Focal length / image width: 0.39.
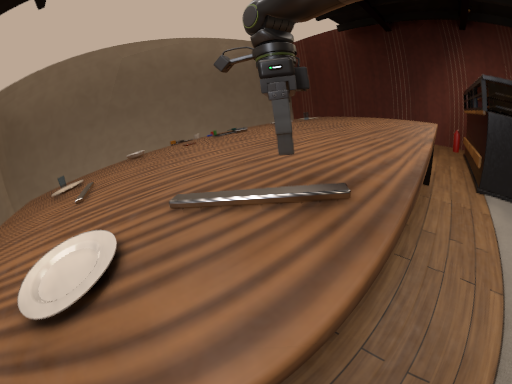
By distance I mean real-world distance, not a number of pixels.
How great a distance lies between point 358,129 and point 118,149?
16.583 ft

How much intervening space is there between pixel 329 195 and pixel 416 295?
1009mm

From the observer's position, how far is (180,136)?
4990 mm

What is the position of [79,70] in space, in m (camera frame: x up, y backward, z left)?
(2.954, -2.773, 4.291)

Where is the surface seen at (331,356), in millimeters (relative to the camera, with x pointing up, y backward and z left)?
(-691, -587, -317)

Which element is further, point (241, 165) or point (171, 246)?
point (241, 165)

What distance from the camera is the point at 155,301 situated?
0.162 meters

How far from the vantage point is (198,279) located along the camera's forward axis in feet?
0.627

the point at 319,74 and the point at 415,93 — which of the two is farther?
the point at 319,74

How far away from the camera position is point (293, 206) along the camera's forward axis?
1.031 ft

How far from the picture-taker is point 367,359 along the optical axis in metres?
0.519

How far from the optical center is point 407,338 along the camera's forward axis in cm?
52.7

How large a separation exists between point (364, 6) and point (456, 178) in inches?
145.93

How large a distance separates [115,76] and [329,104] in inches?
254.82

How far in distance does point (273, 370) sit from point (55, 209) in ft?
3.157

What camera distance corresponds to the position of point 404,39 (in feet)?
10.070

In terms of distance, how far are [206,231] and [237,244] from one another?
0.063m

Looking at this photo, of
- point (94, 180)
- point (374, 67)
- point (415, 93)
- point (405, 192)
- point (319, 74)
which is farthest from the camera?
point (319, 74)

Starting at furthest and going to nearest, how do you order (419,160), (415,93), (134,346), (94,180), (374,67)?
(374,67) > (415,93) > (94,180) > (419,160) > (134,346)

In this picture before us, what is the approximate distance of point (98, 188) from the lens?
2.261ft

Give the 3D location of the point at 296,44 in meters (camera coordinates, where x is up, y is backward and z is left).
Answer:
(5.452, -5.806, -1.497)

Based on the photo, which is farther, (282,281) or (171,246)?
(171,246)

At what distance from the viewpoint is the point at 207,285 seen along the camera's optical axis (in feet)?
0.598
